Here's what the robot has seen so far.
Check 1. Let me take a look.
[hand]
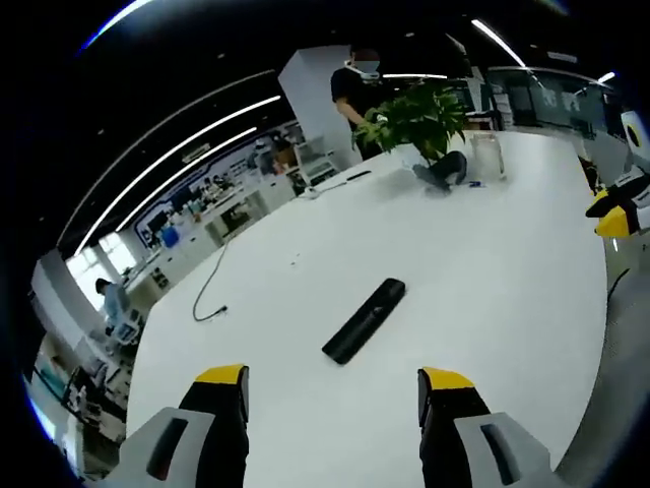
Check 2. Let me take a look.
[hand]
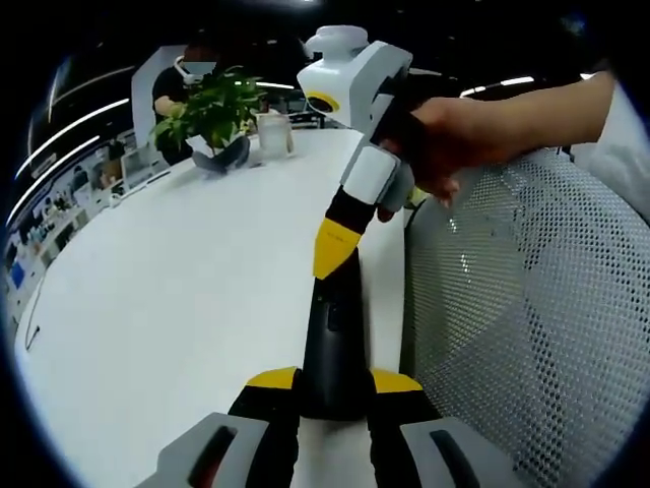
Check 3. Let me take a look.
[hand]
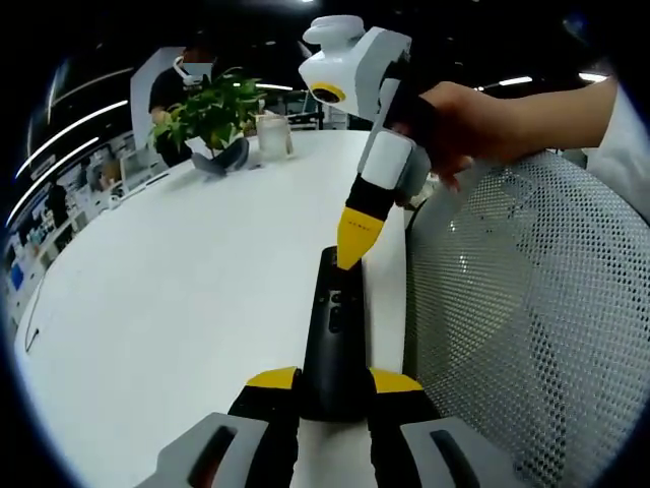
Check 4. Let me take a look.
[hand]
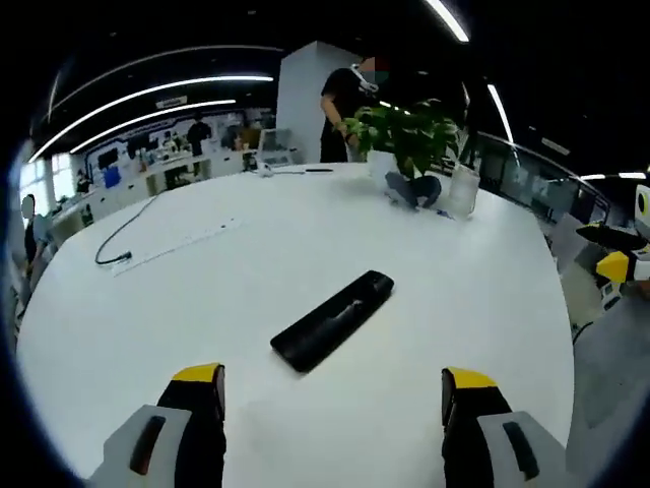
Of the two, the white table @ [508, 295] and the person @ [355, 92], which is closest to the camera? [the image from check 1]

the white table

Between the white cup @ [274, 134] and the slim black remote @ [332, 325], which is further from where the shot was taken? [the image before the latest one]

the white cup

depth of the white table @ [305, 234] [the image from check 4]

0.355 meters

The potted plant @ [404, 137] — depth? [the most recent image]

0.492 meters

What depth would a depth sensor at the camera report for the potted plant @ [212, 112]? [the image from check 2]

0.404 meters

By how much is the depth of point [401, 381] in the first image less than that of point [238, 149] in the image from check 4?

1.982 meters

